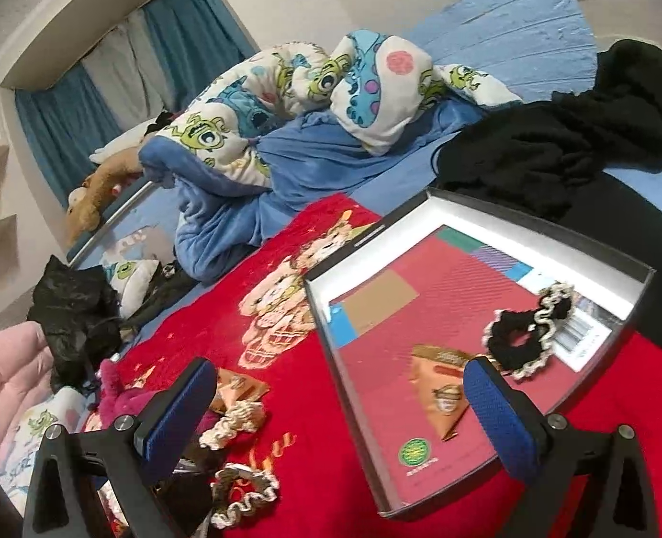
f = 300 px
Query: how far apart the orange snack packet at (x=439, y=389) and the cartoon-print duvet at (x=293, y=82)
Answer in mm. Just the number.
Result: 1136
Query: Depth reading at the cartoon-print duvet at (x=293, y=82), in mm? Just the number.
Result: 954
Query: For this image, determine the depth of the cream scrunchie at (x=233, y=422). Answer in mm. Just the number.
Result: 221
Query: Hey, which is nearer the camera, the orange snack packet at (x=439, y=389) or the black shallow box at (x=351, y=355)?
Result: orange snack packet
Query: Checking: how far is point (x=412, y=275) from my camera right now, in mm? Just the number.
Result: 308
Query: Would point (x=340, y=284) be farther from the viewpoint than point (x=217, y=459)? Reply YES or NO.
Result: YES
Query: Distance from camera: which is greater, point (x=399, y=248) or point (x=168, y=209)?
Result: point (x=168, y=209)
